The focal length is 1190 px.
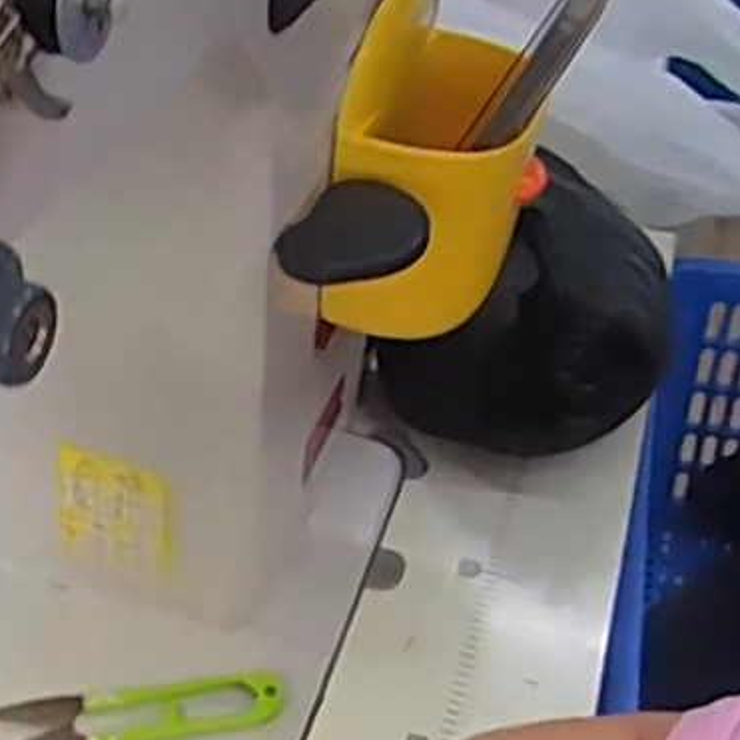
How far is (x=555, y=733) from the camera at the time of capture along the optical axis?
361 mm

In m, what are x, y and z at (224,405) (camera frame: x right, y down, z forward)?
(-0.053, 0.013, 0.435)

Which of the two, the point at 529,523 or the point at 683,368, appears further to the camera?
the point at 683,368

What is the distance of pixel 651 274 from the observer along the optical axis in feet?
2.109

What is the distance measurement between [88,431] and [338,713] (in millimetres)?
158

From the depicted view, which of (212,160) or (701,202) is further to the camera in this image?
(701,202)

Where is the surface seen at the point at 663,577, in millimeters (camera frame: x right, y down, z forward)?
(287, 203, 1162)

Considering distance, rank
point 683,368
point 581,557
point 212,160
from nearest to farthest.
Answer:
point 212,160 → point 581,557 → point 683,368

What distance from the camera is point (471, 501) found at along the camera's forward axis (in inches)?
23.31

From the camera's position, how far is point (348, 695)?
0.505 metres

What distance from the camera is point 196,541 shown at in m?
0.494

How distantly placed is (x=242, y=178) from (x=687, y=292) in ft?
2.374

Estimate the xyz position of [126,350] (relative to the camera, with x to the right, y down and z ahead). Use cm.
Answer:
(-8.4, -0.7, 41.1)

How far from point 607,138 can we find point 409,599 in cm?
32.8

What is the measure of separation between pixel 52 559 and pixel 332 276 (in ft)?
0.730

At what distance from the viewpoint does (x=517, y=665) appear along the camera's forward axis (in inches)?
20.74

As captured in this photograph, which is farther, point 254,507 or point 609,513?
point 609,513

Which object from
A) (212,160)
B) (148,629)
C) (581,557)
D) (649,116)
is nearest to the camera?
(212,160)

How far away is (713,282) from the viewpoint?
1.020 metres

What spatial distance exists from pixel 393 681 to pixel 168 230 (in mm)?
233

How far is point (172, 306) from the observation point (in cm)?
40.1

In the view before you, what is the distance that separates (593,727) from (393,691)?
15.9 centimetres

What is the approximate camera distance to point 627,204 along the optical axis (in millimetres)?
779
